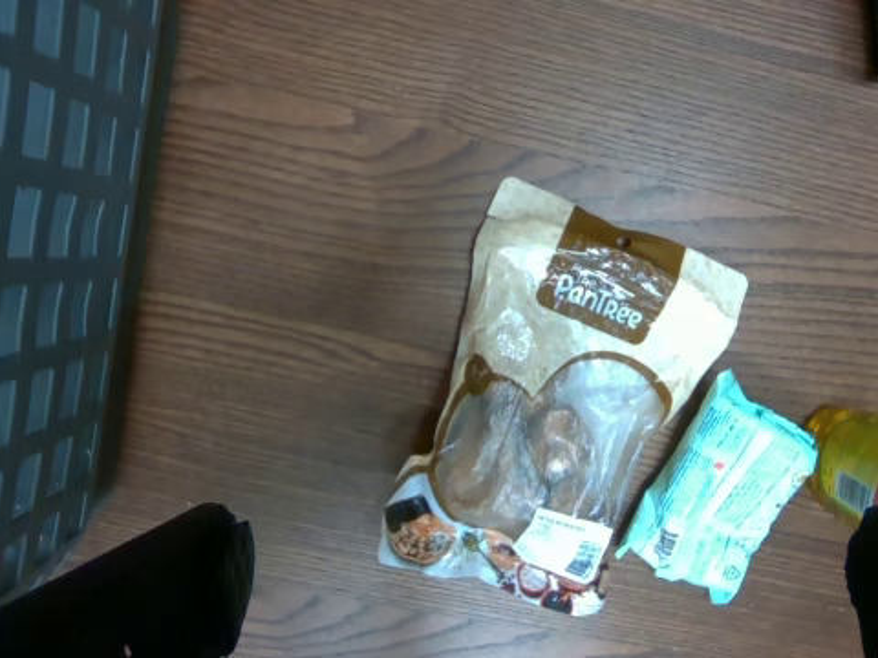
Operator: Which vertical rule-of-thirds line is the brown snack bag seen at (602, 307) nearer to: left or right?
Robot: right
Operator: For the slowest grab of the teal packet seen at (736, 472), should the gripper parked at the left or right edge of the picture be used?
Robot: left
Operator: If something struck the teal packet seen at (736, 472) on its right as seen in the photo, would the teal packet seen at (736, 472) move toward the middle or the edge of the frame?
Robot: the middle
